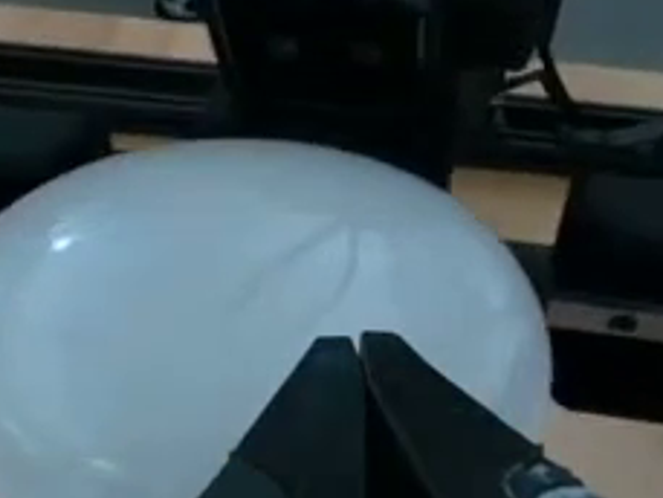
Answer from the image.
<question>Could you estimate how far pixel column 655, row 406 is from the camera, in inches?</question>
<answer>about 9.2 in</answer>
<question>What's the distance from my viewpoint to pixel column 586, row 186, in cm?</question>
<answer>about 21.0 cm</answer>
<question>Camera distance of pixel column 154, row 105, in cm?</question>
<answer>about 55.6 cm</answer>
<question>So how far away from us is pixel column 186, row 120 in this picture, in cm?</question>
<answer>about 55.8 cm</answer>
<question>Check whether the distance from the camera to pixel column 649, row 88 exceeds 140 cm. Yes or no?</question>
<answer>no</answer>
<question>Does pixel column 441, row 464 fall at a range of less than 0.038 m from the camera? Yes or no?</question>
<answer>no</answer>
